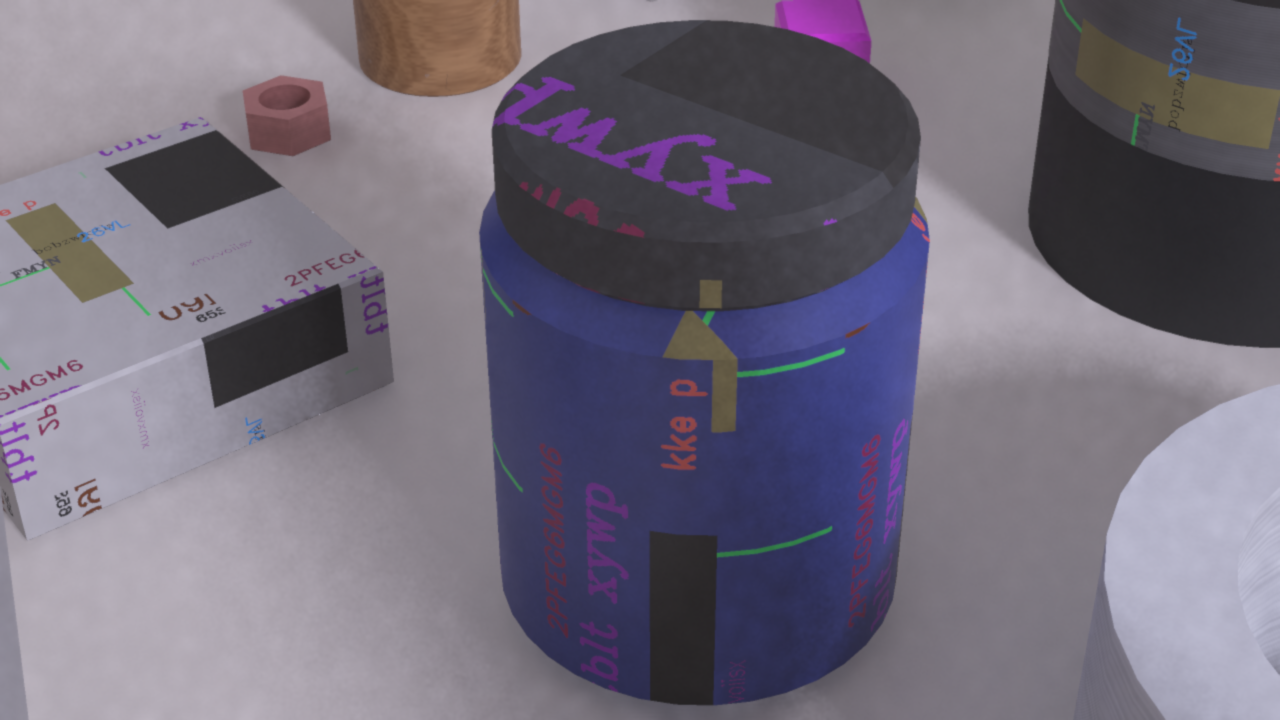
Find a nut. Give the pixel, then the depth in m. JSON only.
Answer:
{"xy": [287, 115], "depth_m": 0.468}

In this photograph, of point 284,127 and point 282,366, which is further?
point 284,127

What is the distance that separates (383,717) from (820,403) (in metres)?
0.10

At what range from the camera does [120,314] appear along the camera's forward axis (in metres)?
0.37

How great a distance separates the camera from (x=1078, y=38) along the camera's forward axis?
402mm

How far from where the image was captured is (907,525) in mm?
366

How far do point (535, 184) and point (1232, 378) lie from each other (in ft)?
0.60

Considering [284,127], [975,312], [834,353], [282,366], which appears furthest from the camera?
[284,127]

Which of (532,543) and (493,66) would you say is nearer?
(532,543)

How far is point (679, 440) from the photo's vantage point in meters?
0.29

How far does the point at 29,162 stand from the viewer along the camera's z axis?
1.545 feet

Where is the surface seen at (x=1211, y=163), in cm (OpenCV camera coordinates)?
(11.2, -3.8, 38.8)

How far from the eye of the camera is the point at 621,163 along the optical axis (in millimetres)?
284

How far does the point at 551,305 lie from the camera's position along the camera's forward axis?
288 millimetres

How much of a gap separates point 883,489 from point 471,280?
144 mm

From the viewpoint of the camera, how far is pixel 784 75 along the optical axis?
0.30 meters

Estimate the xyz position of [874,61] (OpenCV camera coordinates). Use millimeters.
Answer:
(60, -76, 509)

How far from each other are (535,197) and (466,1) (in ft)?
0.69
